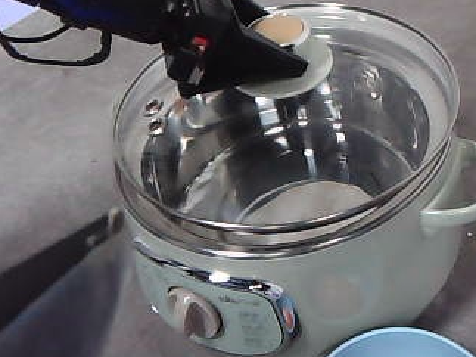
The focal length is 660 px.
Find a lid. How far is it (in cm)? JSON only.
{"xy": [227, 171], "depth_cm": 55.7}
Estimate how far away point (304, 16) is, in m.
0.525
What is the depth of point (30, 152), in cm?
69.2
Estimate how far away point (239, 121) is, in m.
0.553
